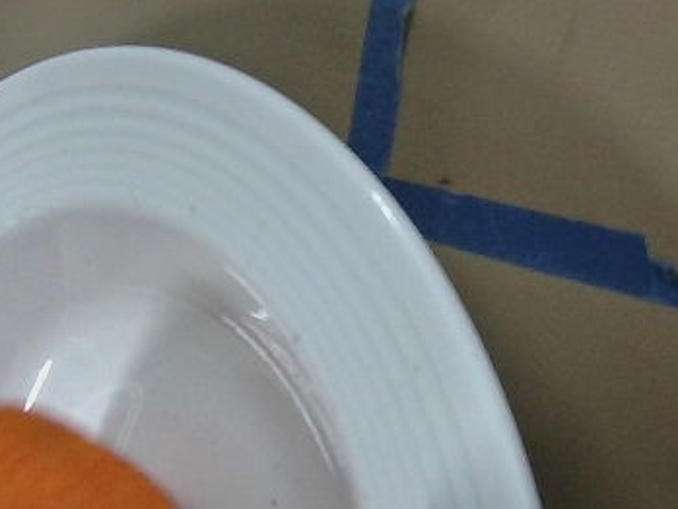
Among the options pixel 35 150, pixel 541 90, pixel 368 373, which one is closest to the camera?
pixel 368 373

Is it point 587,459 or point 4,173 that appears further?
point 4,173

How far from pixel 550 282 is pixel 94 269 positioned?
0.285 feet

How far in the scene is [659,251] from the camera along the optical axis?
0.454 ft

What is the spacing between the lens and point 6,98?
0.176 metres

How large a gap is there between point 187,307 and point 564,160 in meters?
0.073

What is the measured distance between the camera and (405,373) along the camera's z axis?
0.404 feet

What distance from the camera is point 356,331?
128 millimetres

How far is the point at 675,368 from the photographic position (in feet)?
0.453

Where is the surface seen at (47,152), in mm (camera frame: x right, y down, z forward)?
(-54, -19, 167)

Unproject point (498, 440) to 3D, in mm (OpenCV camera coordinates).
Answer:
(20, 24, 114)

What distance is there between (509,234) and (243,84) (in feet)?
0.167

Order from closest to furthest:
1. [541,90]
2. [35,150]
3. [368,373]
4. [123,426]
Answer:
[368,373]
[541,90]
[35,150]
[123,426]

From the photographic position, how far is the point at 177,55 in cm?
14.9

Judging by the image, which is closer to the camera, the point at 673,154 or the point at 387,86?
the point at 673,154

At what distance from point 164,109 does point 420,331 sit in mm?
60

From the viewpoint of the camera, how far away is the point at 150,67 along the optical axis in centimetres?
15.2

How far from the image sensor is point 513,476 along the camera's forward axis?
112 mm

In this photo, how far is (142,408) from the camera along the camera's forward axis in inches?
7.46

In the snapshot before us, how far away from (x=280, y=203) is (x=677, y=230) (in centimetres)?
6.0

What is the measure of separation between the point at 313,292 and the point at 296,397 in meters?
0.036

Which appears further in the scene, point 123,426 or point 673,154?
point 123,426

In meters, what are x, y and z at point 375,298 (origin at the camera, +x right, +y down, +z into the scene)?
(0.005, 0.006, 0.125)
